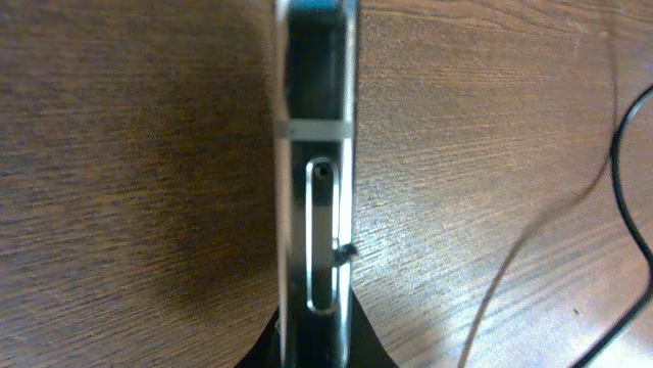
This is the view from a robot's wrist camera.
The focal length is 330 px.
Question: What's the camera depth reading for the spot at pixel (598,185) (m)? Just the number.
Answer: 0.243

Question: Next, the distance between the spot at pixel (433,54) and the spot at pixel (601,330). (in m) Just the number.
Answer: 0.298

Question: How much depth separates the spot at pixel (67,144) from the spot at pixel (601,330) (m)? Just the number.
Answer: 0.202

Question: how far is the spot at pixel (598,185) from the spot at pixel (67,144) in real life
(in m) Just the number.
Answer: 0.311

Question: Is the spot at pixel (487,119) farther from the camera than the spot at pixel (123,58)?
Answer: Yep.

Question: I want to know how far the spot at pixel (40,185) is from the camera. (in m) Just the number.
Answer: 0.078

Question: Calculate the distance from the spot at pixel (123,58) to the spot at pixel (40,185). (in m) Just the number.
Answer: 0.037

